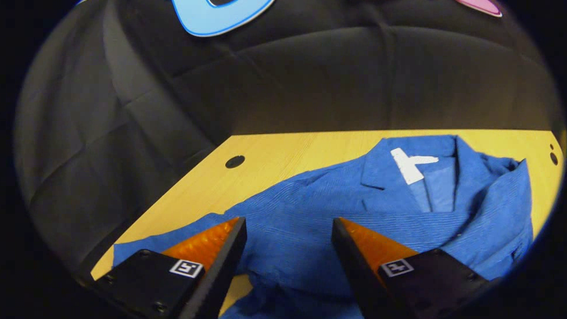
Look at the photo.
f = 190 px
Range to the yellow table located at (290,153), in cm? 39.5 centimeters
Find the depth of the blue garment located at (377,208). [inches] 7.8 inches
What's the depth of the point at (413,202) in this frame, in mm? 184 millimeters
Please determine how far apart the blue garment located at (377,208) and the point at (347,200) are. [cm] 4.5 centimeters
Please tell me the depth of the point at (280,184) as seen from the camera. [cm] 30.0 centimeters
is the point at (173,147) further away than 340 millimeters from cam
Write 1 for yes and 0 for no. 1
